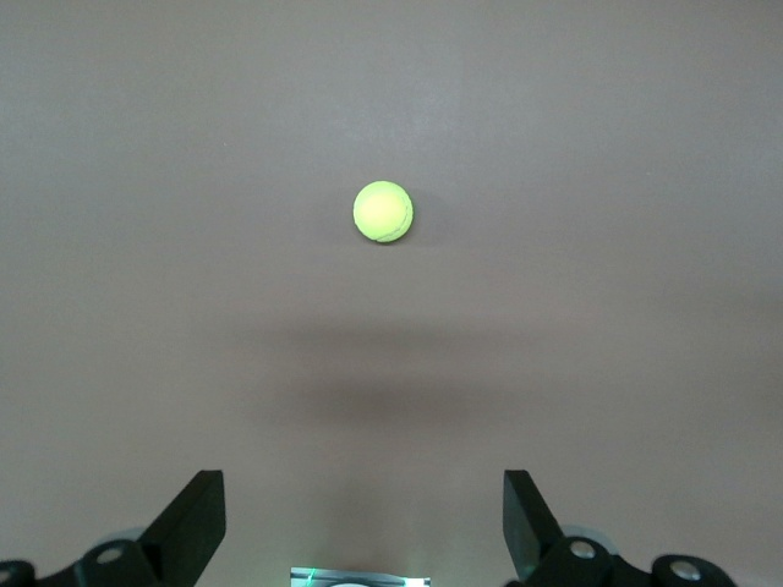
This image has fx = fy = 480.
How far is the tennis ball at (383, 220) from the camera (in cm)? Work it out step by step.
True span ≈ 6.6 cm
Edge pixels: (383, 181), (383, 242)
Span in pixels = 242 - 181 = 61 px
Depth = focal length · true span / span in pixels = 480 · 6.6 / 61 = 51.9 cm
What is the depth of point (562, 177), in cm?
54.6
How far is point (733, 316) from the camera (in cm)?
56.8
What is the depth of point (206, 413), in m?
0.615
